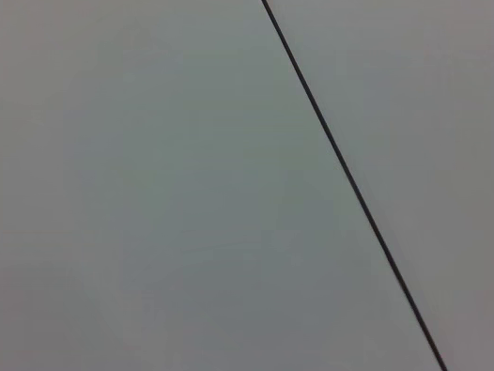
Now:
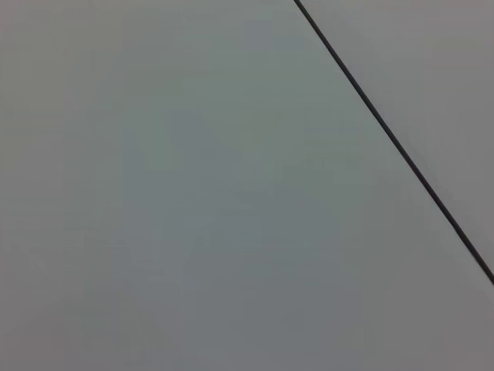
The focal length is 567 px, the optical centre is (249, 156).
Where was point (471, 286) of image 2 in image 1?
[394, 311]
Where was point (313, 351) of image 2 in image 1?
[240, 354]
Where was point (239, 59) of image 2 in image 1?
[209, 64]
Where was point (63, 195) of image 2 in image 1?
[17, 173]
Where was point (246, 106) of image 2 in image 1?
[209, 111]
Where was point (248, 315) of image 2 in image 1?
[184, 312]
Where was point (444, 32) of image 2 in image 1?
[403, 68]
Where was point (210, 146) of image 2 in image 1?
[169, 144]
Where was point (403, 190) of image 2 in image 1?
[345, 212]
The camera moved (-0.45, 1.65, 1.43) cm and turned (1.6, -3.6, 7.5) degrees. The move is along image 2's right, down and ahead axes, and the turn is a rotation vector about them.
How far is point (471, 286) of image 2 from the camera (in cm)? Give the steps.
Match in image 1: (394, 311)
Lens distortion: small
With the camera's turn undone = (394, 311) rotated by (-1.6, 3.6, -7.5) degrees = (455, 308)
Shift in y = 308 − 286 = 22 px
Pixels from centre = 308 − 156 = 152 px
Depth = (focal length × move down − pixels from centre × move ahead) ÷ shift = (567 × 1.65 − 152 × 1.43) ÷ 22 = (935.55 − 217.36) ÷ 22 = 718.19 ÷ 22 = 32.6 cm
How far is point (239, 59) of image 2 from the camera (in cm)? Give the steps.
Match in image 1: (209, 64)
Lens distortion: small
With the camera's turn undone = (209, 64) rotated by (-1.6, 3.6, -7.5) degrees = (234, 84)
Shift in y = 84 − 59 = 25 px
Pixels from centre = 84 − 156 = -72 px
Depth = (focal length × move down − pixels from centre × move ahead) ÷ shift = (567 × 1.65 − (-72) × 1.43) ÷ 25 = (935.55 − (-102.96)) ÷ 25 = 1038.51 ÷ 25 = 41.5 cm
